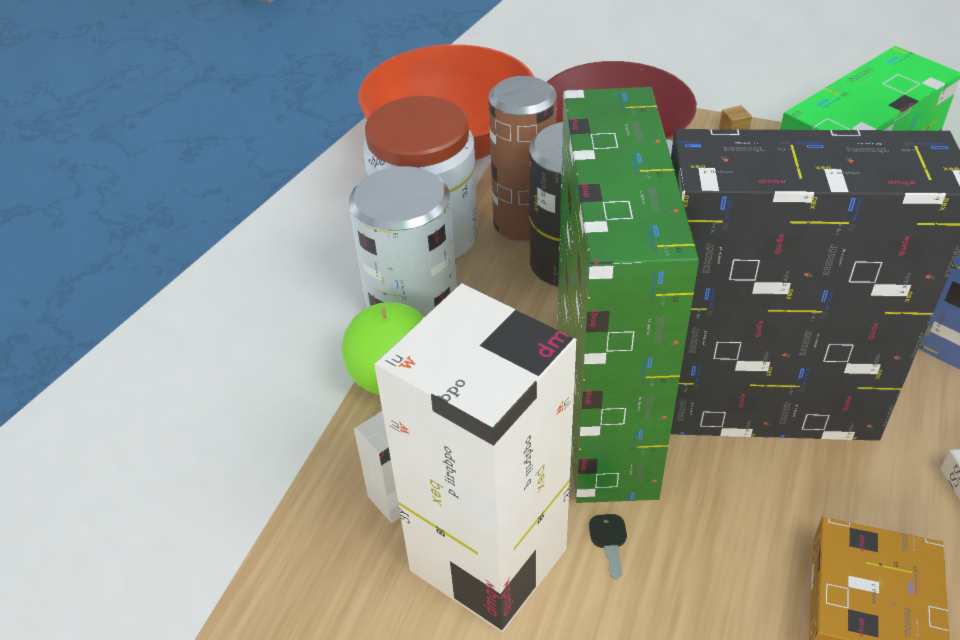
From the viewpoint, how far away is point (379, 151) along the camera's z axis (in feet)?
2.403

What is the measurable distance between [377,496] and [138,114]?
6.788ft

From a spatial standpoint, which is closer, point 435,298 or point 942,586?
point 942,586

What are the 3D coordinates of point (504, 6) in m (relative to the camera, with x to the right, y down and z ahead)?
(0.029, -0.369, 1.125)

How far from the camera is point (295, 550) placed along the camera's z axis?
615 mm

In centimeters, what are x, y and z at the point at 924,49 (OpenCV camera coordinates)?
(47.4, -28.9, 102.0)

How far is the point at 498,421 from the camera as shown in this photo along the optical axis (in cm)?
43.6

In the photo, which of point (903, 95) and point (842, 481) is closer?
point (842, 481)

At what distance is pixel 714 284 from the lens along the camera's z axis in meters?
0.566

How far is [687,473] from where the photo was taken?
64.6 cm

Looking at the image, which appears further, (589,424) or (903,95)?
(903,95)

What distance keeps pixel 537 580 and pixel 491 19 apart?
2.380 ft

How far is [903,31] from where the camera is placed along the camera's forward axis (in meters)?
1.049

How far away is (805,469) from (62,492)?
0.506 metres

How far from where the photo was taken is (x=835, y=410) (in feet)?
2.096

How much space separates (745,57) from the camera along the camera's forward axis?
1.023m

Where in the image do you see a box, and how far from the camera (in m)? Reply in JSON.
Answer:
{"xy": [481, 449], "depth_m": 0.450}

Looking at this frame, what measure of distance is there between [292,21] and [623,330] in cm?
246.0
